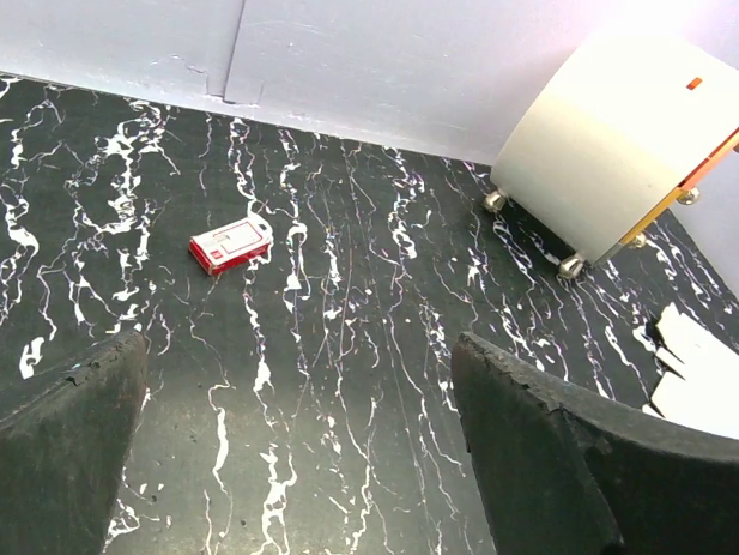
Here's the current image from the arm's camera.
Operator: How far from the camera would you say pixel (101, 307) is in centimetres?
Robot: Around 40.4cm
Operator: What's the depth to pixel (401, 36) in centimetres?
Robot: Around 62.0cm
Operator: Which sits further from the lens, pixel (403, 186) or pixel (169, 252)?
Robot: Pixel (403, 186)
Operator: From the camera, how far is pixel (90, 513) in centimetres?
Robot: Around 10.4cm
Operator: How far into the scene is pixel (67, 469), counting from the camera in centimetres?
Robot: Around 9.4cm
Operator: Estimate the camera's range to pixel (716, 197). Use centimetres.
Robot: Around 89.9cm
